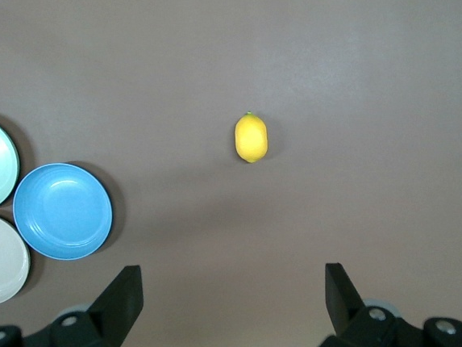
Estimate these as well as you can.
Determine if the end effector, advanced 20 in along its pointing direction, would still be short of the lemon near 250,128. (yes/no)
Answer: No
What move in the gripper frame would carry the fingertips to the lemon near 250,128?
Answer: Right: 0.2 in, then up: 2.4 in, then forward: 15.6 in
